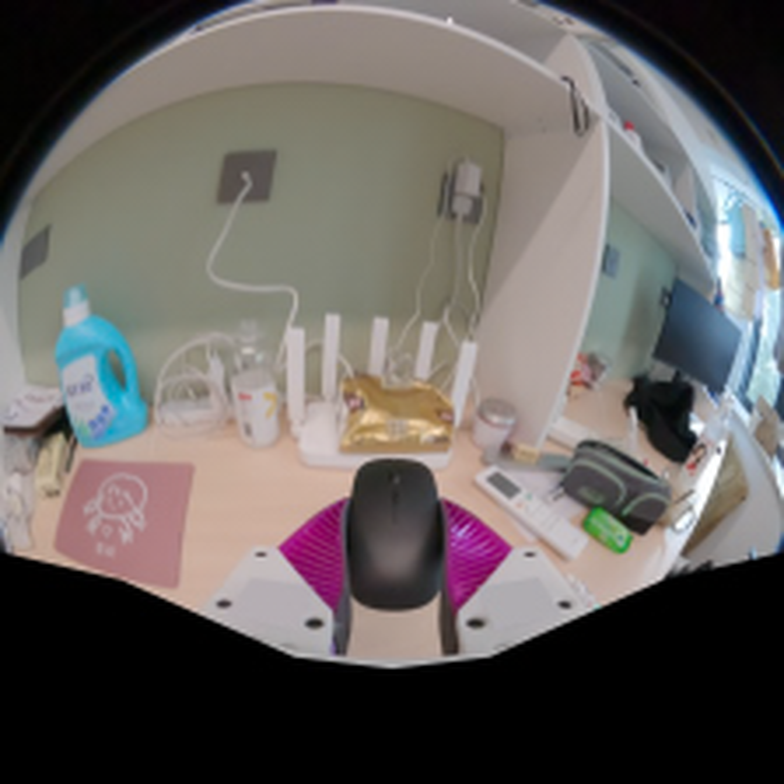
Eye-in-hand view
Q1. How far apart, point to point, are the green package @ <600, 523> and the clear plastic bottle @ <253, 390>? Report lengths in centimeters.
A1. 52.8 cm.

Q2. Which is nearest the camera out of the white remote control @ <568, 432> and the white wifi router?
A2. The white wifi router.

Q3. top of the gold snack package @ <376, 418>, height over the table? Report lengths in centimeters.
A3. 11.9 cm.

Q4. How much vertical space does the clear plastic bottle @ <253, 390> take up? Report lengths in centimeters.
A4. 17.9 cm.

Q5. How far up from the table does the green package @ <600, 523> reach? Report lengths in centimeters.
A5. 2.4 cm.

